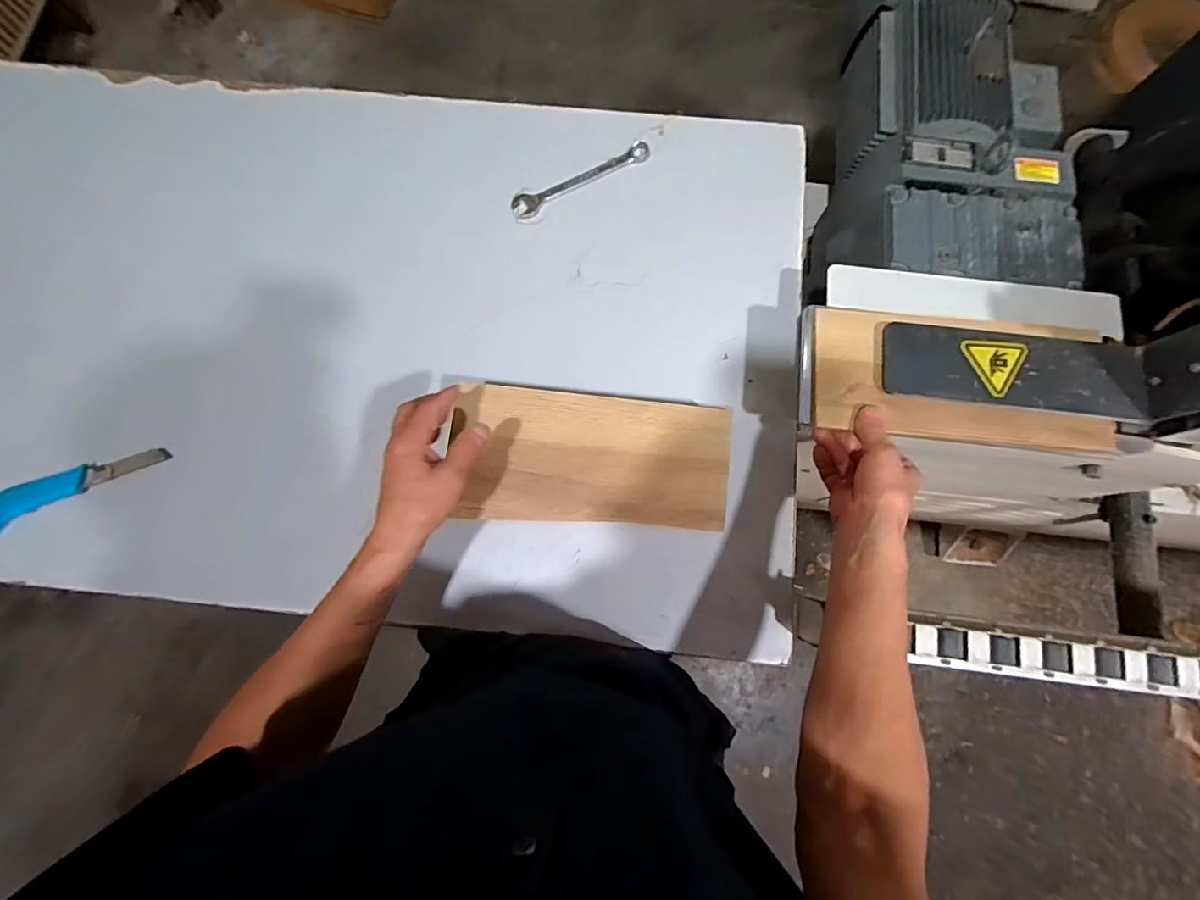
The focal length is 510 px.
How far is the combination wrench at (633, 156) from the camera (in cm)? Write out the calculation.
Edge pixels: (512, 212), (650, 150)
Actual size parallel to the image plane ~ 19.9 cm
Size in the image = sqrt((650 - 512)**2 + (212 - 150)**2) = 151 px
Depth = focal length * actual size / size in the image = 510 * 19.9 / 151 = 67.2 cm
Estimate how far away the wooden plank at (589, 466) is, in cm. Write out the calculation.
Edge pixels: (449, 441), (729, 453)
Actual size parallel to the image plane ~ 29.9 cm
Size in the image = sqrt((729 - 449)**2 + (453 - 441)**2) = 280 px
Depth = focal length * actual size / size in the image = 510 * 29.9 / 280 = 54.5 cm
